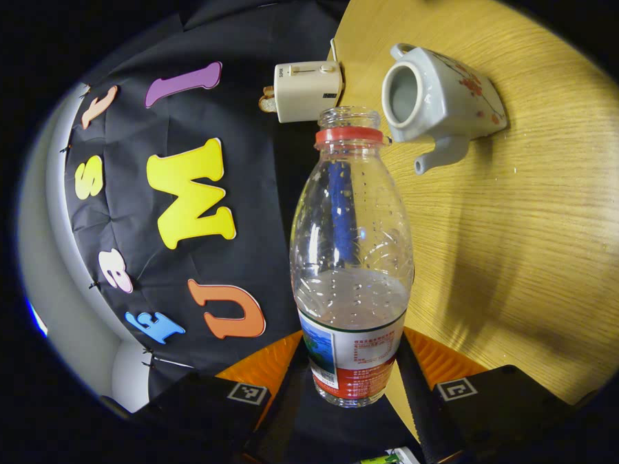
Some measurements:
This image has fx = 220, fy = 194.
I need the actual distance from pixel (313,228) to the toaster near (308,90), not the on-screen one. (in cm) Just the number.
39.5
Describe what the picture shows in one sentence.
A clear bottle with a label sits between orange and black gripper fingers, with a white teapot and a small cream toaster nearby on a wooden surface and colourful letters on a black sheet.
Is the camera closer to pixel (216,213) than to pixel (313,228)? (yes/no)
no
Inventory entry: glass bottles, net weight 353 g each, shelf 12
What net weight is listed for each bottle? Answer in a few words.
353 g each
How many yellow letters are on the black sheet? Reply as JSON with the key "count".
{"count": 2}
For pixel (237,329) and the toaster near (308,90), which is farther from the camera?
pixel (237,329)
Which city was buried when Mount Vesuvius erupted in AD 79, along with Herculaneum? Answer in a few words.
Pompeii
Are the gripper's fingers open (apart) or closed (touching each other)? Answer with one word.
Open
